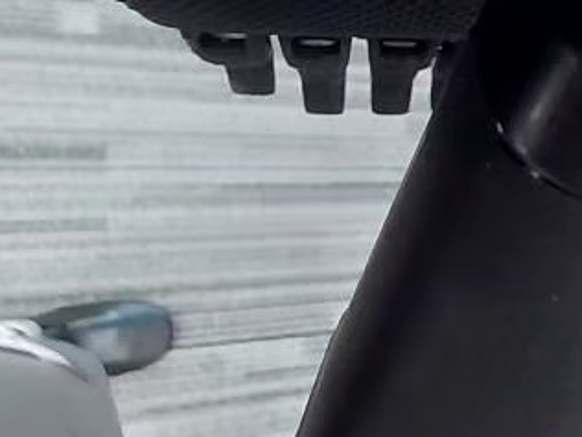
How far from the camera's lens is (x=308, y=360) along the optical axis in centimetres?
61.6

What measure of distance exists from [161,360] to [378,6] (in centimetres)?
56.4

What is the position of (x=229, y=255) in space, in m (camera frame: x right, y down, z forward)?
(-0.063, 0.038, 0.616)

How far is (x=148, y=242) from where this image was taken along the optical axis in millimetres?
607

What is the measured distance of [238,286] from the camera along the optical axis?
0.614 meters

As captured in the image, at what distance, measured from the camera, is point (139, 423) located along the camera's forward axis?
59.1 cm

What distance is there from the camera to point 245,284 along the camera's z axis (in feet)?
2.017

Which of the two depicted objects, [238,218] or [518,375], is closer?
[518,375]

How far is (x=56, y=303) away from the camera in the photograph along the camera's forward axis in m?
0.592

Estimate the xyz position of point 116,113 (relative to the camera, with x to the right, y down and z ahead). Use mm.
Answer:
(-175, -110, 616)

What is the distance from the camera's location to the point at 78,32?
619mm

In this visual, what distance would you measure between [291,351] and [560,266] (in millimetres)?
583

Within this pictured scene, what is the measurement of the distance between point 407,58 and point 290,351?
1.729 ft

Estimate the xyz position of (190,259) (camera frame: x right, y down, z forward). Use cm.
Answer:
(-10.1, 4.1, 61.1)

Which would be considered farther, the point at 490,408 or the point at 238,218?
the point at 238,218

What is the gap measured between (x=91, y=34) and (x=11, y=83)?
0.089 metres

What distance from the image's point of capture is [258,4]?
0.081 m

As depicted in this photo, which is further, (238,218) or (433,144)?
(238,218)

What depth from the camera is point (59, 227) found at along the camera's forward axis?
0.599 m

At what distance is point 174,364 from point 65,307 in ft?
0.378

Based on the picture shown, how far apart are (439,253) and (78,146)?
0.603 metres
